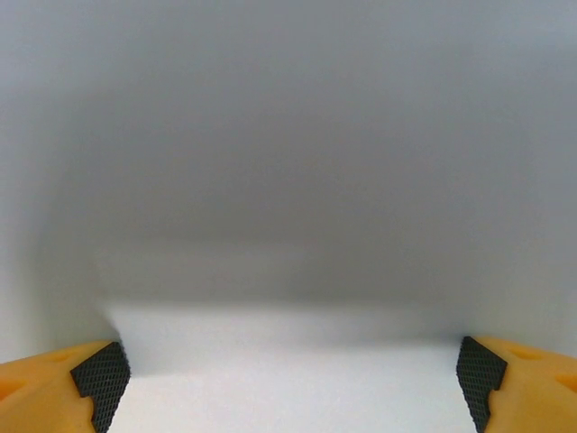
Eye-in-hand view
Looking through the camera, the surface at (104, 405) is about 3.3 inches away.
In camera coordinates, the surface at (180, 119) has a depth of 2.8 inches.
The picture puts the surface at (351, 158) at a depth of 2.9 inches.
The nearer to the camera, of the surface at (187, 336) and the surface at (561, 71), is the surface at (561, 71).
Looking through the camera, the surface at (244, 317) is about 3.4 inches away.
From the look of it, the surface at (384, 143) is 2.9 inches from the camera.
